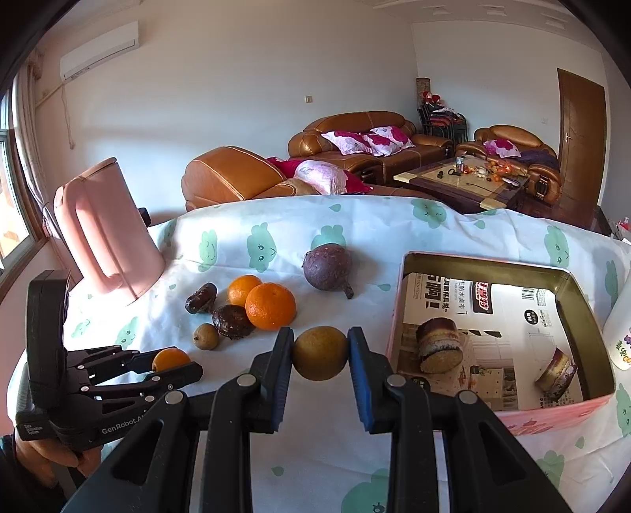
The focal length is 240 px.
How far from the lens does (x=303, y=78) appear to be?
6.897 feet

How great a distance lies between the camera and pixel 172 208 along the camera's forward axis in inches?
77.11

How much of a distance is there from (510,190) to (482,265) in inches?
65.11

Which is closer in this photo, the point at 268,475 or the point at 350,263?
the point at 268,475

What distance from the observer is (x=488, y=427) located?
4.8 cm

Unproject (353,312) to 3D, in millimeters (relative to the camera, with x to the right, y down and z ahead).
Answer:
(34, 39, 229)

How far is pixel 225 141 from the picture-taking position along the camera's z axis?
6.525 feet

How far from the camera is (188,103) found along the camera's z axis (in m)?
1.58

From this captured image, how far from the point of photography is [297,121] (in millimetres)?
2335

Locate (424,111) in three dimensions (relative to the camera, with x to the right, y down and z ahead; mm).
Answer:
(1719, -2605, 3011)

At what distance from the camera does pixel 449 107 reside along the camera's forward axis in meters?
2.98

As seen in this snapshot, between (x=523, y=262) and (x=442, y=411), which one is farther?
(x=523, y=262)

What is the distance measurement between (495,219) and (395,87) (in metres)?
4.03

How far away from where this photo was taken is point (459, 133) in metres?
2.89

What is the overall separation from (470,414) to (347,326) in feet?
0.54

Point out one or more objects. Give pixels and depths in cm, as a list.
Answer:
- open pink box (489, 263): 19.0 cm
- round brownish-yellow fruit (320, 353): 10.4 cm

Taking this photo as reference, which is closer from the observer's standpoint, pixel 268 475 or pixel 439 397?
pixel 439 397

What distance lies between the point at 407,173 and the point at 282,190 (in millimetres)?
1000
